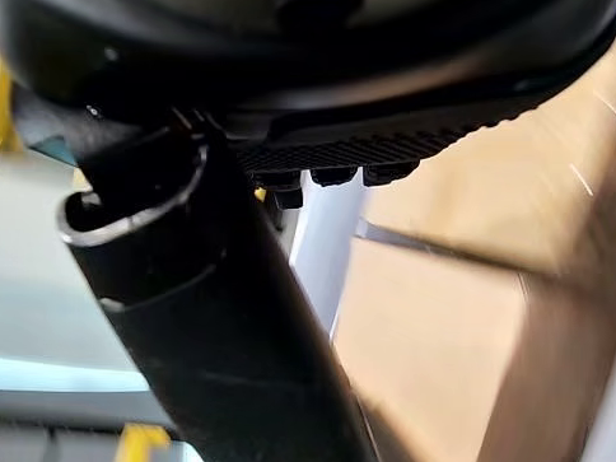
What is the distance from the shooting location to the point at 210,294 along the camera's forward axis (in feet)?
0.193

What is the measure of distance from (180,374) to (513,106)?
0.229 feet

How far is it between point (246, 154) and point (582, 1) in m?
0.055

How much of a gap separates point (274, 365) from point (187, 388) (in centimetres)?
1.4

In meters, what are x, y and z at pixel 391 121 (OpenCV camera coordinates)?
(0.014, -0.018, 0.068)

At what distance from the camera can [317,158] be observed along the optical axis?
87 millimetres

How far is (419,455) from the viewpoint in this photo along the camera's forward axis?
299 mm

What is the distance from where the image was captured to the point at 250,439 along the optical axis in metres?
0.065

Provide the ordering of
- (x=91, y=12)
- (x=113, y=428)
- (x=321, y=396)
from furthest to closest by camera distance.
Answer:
(x=113, y=428)
(x=321, y=396)
(x=91, y=12)

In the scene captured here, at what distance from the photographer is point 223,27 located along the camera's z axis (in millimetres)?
52

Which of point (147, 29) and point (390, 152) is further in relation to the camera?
point (390, 152)

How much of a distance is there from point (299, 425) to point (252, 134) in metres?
0.051

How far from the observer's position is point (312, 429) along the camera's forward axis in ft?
0.223

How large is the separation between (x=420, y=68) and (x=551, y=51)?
0.018m

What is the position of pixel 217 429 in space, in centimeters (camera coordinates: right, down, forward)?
(-1.5, 3.4, 6.2)

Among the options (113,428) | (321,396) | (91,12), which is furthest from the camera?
(113,428)

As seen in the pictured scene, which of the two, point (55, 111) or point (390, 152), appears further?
point (390, 152)

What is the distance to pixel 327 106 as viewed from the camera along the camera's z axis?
6.3cm

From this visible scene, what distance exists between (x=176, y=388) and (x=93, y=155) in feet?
0.123

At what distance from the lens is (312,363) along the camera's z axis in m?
0.067

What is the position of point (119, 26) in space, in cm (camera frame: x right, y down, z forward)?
(-2.3, -2.5, 4.8)

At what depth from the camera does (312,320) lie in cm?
7.3

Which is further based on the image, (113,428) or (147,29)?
(113,428)
